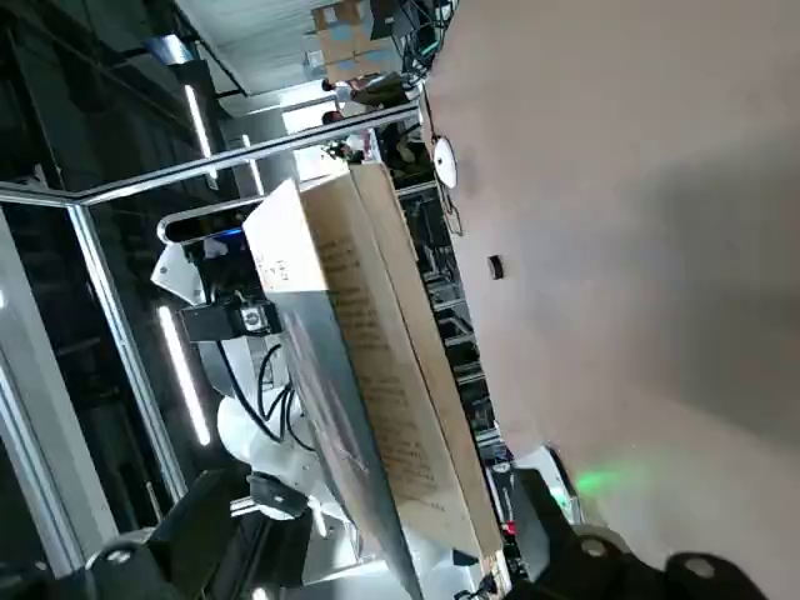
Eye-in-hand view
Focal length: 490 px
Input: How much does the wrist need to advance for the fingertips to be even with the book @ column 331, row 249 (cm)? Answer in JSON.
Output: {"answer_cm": 9.7}
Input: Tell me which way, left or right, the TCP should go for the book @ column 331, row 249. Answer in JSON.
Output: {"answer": "left"}
